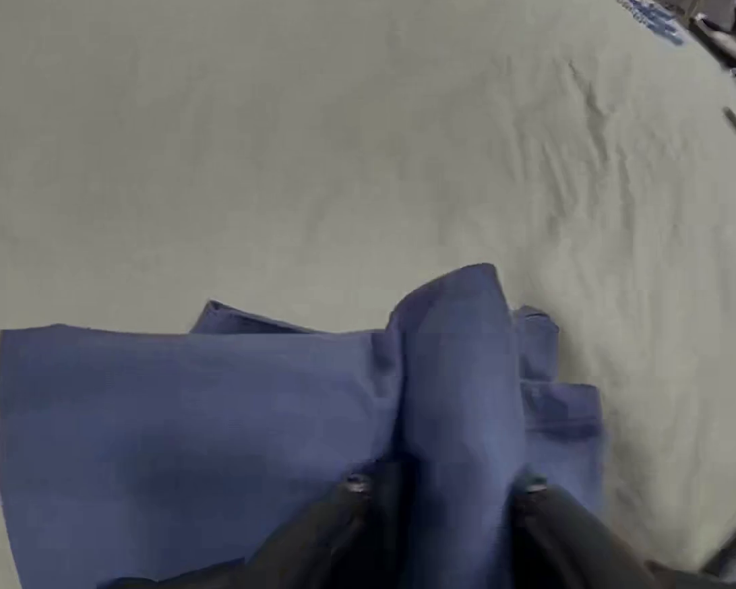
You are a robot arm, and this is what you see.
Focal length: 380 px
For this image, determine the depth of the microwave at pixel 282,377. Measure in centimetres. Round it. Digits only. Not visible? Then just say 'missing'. missing
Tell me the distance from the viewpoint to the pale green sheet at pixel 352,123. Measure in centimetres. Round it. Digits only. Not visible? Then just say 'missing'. 23
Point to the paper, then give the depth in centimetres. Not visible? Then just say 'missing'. missing
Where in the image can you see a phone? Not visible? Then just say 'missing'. missing
